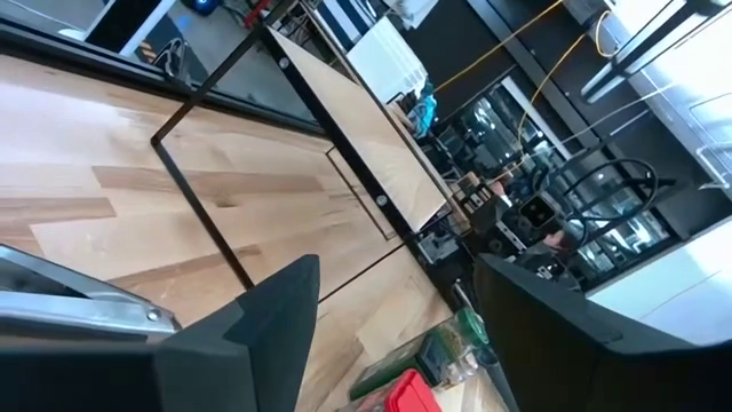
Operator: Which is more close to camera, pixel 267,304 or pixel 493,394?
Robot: pixel 267,304
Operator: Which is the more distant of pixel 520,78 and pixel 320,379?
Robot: pixel 520,78
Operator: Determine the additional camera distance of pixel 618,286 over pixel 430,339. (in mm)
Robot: 3360 millimeters
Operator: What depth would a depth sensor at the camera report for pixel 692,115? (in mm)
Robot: 3097 millimeters
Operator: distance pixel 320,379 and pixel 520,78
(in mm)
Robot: 4376 millimeters
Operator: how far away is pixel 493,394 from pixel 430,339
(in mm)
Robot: 380 millimeters
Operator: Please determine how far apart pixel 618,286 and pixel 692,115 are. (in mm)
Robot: 1706 millimeters
